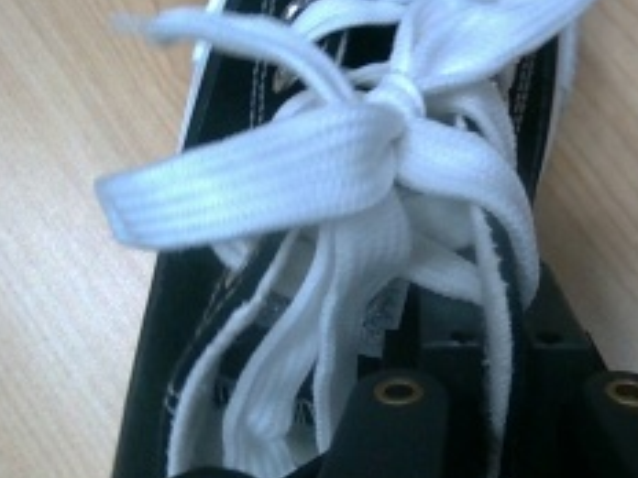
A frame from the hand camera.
- What's the depth of the spot at pixel (466,166) in this frame? Tell me briefly.
- Looks like 8.1 cm.
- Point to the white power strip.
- I don't see a white power strip.
- How far off is the sneaker at (251,284) from whoever took this picture? Tell me briefly.
- 9.3 cm or so.
